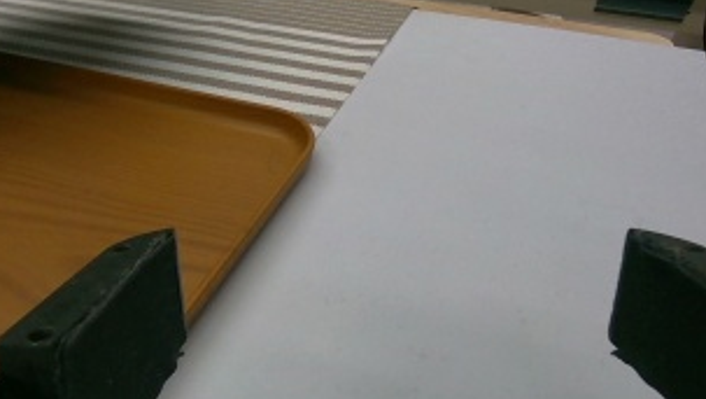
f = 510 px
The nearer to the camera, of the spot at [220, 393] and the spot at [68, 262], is the spot at [220, 393].
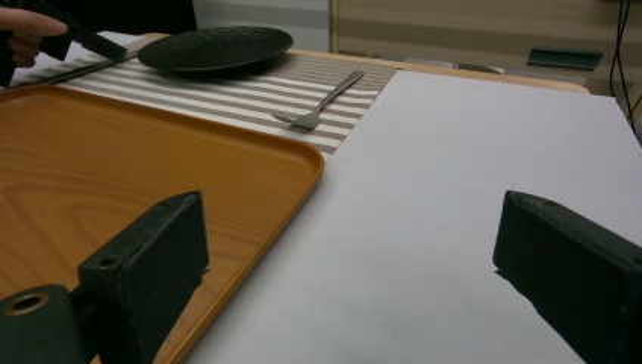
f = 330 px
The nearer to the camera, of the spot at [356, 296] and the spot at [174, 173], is the spot at [356, 296].
